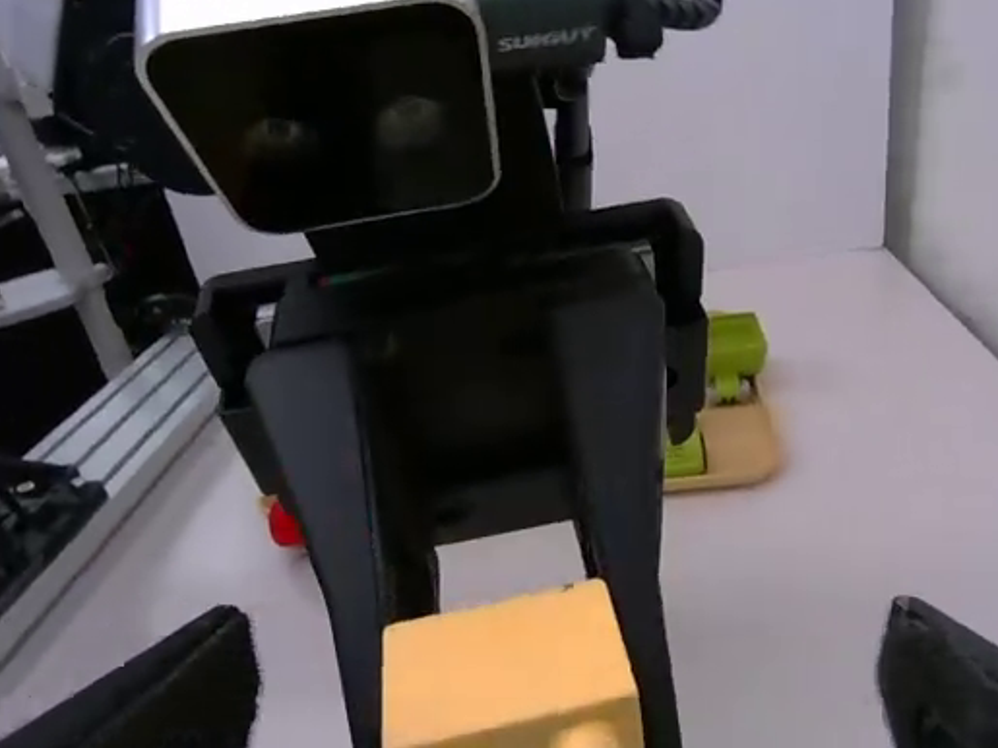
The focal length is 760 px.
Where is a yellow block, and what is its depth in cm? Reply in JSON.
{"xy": [514, 694], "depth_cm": 9.4}
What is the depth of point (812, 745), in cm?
34.1
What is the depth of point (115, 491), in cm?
55.9
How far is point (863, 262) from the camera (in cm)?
82.6
